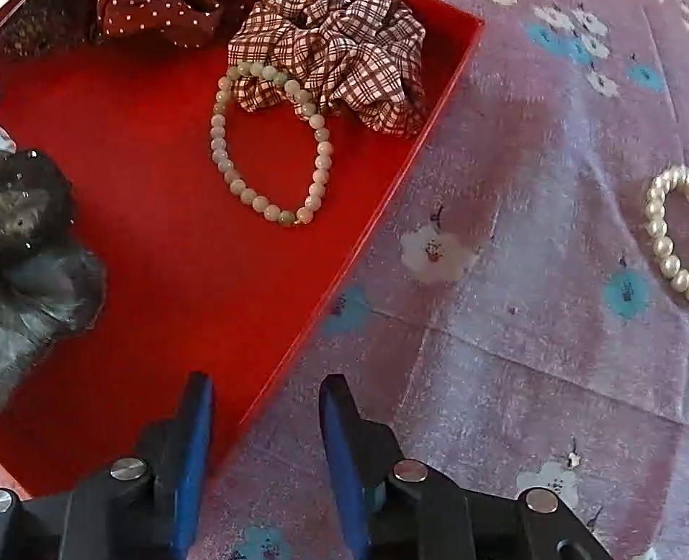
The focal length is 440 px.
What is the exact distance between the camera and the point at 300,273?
150mm

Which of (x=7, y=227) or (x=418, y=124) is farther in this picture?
(x=418, y=124)

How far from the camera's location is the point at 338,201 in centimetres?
15.9

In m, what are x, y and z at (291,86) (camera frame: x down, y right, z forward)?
(-0.075, -0.019, 0.159)

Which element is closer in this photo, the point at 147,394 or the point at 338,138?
the point at 147,394

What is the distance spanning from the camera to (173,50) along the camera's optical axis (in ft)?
0.595

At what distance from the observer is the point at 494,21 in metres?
0.208

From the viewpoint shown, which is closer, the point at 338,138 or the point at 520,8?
the point at 338,138

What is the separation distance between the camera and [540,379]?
0.145 meters

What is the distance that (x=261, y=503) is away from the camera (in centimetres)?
12.7

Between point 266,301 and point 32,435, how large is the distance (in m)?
0.101

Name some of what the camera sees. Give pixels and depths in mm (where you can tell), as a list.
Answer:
- white pearl bracelet (664, 242)
- tabletop (559, 62): 201 mm
- shallow red tray (155, 235): 152 mm

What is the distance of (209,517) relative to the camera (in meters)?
0.124

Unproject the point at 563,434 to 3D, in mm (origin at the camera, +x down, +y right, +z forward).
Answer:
(55, 81, 139)

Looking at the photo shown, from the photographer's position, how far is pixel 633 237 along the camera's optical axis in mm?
167

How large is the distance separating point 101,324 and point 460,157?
154 millimetres

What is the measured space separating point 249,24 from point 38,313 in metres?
0.142

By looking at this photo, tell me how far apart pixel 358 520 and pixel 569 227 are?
0.146 meters
